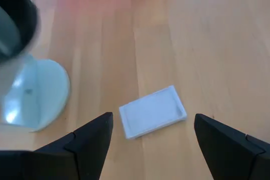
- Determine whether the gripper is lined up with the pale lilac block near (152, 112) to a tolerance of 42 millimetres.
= Yes
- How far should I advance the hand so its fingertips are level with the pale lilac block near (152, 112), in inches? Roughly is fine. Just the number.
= 2
